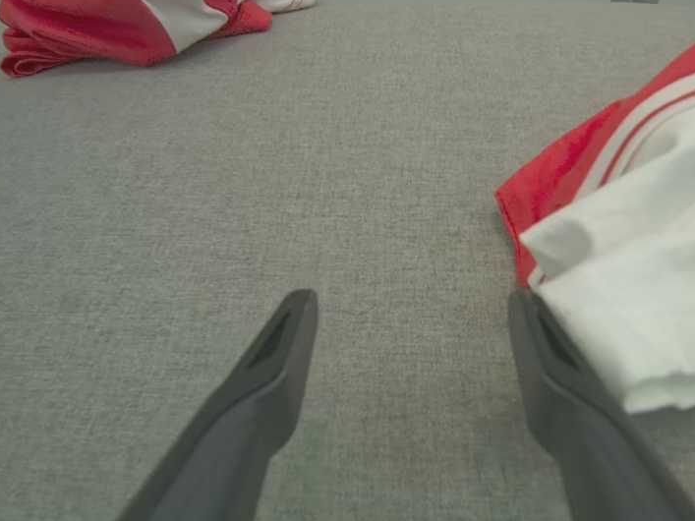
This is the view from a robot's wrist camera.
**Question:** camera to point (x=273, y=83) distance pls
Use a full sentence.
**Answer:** The camera sees point (x=273, y=83) at a depth of 10.0 inches.

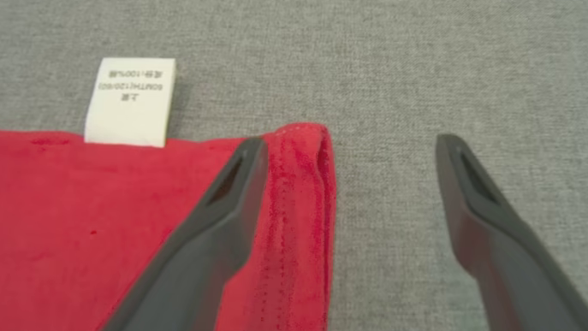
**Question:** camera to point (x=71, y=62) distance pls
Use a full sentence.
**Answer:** The camera sees point (x=71, y=62) at a depth of 6.6 inches.

